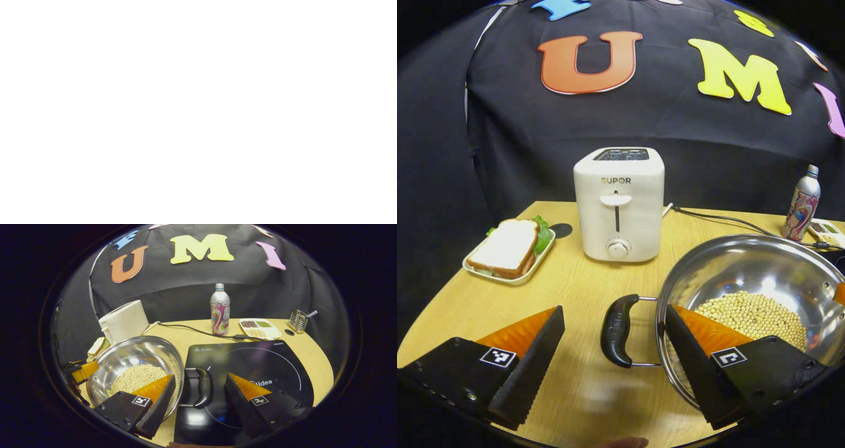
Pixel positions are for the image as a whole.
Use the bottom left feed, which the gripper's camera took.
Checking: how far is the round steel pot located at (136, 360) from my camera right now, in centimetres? 23.2 cm
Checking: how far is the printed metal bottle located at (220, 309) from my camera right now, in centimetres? 29.2 cm
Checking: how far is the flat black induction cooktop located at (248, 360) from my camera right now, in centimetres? 18.1 cm
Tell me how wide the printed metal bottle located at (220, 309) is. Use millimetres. 62 mm
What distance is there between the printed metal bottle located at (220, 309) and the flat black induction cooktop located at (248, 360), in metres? 0.191 m
